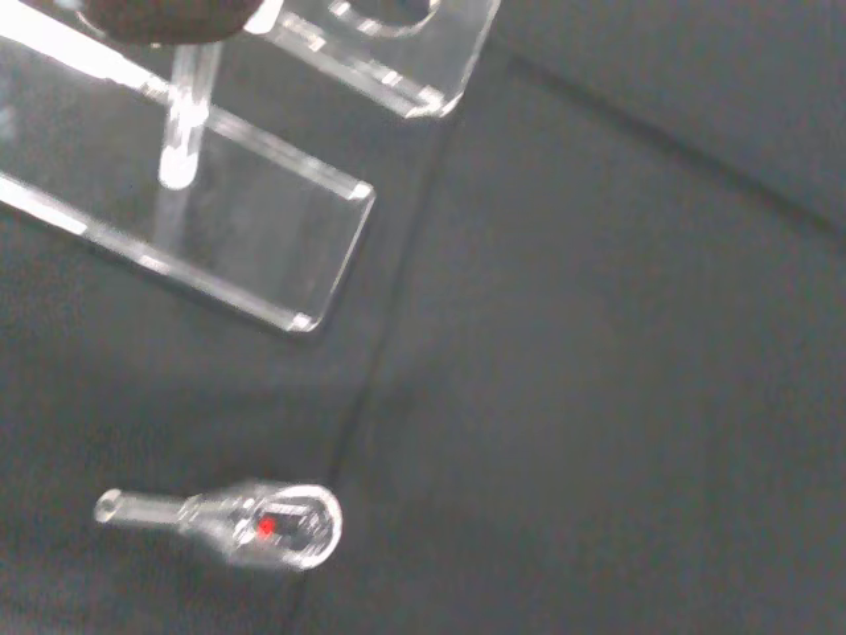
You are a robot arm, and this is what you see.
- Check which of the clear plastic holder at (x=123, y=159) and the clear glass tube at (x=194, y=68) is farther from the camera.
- the clear plastic holder
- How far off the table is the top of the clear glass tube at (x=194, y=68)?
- ~10.5 cm
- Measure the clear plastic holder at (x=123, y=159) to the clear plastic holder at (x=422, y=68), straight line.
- ~21.6 cm
